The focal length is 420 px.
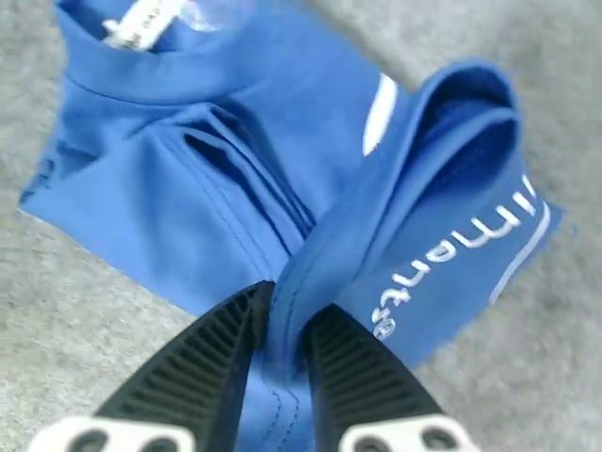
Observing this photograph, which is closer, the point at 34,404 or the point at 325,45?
the point at 325,45

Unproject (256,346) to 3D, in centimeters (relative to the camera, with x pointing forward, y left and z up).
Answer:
(12.0, 1.5, -3.4)

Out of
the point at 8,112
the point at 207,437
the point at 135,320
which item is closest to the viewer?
the point at 207,437

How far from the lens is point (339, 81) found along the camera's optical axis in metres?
0.156

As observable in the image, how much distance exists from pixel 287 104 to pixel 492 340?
6.10 inches

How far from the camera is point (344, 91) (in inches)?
6.17

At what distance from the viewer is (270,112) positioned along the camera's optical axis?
6.25 inches

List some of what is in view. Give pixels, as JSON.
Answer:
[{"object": "blue shirt", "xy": [236, 180]}]

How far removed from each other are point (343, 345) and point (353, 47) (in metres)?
0.113

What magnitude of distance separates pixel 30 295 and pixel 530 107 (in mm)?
241

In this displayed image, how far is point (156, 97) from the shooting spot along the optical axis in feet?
0.499

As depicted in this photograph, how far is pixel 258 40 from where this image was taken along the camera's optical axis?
14.9 centimetres

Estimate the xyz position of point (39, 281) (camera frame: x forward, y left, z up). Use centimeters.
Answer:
(20.1, 12.8, -2.6)

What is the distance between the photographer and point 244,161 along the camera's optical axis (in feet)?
0.519

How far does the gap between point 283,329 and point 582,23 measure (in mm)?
163

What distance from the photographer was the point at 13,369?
0.719 ft

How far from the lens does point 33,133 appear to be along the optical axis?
0.176 meters

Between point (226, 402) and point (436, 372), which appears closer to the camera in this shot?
point (226, 402)
